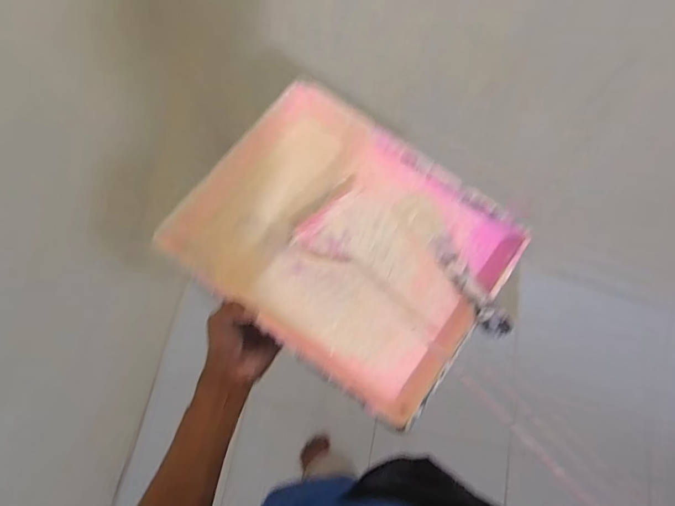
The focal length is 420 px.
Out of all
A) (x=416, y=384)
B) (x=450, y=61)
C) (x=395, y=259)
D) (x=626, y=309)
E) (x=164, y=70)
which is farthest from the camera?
(x=626, y=309)

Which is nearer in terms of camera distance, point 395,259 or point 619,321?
point 395,259

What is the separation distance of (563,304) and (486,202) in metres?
1.289

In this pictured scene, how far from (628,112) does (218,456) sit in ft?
4.757

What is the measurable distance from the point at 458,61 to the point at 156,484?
0.837 m

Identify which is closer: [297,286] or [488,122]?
[297,286]

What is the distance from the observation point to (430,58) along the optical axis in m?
0.850

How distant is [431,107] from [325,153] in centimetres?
44.1

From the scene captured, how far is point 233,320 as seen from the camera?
1.502 feet

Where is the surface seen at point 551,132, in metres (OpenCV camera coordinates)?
(0.474, -0.266, 0.929)

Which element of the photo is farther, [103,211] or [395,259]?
[103,211]

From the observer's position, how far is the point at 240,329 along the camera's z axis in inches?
18.11

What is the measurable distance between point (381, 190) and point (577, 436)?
1.480 meters

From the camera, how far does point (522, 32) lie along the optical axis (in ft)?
2.504

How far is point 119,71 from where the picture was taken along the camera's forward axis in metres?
0.928

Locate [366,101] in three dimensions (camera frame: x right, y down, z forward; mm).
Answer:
(68, -354, 990)

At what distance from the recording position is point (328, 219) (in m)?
0.536

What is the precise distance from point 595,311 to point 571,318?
0.279 ft

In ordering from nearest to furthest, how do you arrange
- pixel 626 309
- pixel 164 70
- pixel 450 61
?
pixel 450 61 → pixel 164 70 → pixel 626 309

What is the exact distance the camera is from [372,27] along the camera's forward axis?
0.857 meters

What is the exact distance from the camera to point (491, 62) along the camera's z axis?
0.812 meters

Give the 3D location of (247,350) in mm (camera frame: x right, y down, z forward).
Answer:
(-98, 107, 465)

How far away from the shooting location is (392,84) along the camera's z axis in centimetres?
93.3
